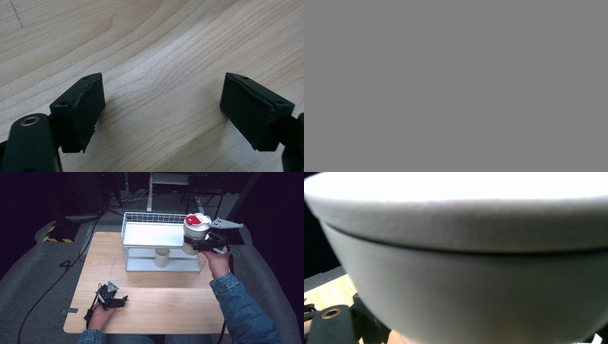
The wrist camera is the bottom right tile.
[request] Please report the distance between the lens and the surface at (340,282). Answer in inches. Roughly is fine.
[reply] The surface at (340,282) is at a depth of 19 in.
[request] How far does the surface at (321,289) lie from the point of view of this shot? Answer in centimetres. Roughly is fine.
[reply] From the lens, the surface at (321,289) is about 47 cm away.
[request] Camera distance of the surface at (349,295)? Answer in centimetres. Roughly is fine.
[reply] The camera sees the surface at (349,295) at a depth of 46 cm.
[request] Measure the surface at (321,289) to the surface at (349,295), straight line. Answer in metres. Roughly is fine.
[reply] The surface at (321,289) and the surface at (349,295) sit about 0.10 m from each other.
